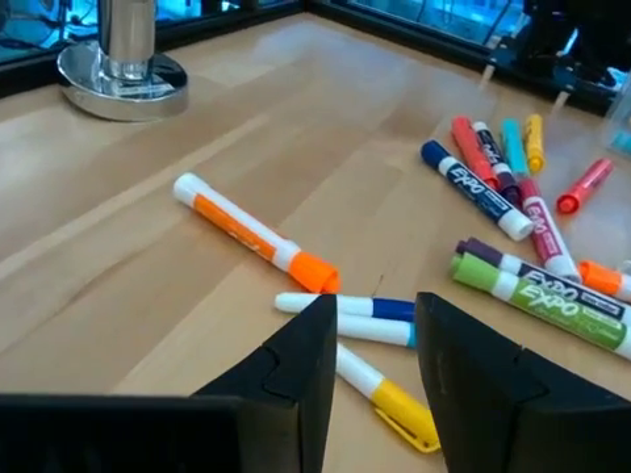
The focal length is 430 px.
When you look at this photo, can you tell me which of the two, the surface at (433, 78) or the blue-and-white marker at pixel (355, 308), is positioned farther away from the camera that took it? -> That would be the surface at (433, 78).
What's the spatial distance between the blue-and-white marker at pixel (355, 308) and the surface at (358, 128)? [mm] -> Roughly 251 millimetres.
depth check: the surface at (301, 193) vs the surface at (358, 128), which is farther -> The surface at (358, 128) sits farther back.
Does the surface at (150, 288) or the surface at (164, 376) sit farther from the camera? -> The surface at (150, 288) is farther.
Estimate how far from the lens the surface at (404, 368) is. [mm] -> It's roughly 222 millimetres from the lens.
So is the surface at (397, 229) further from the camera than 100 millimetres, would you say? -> yes
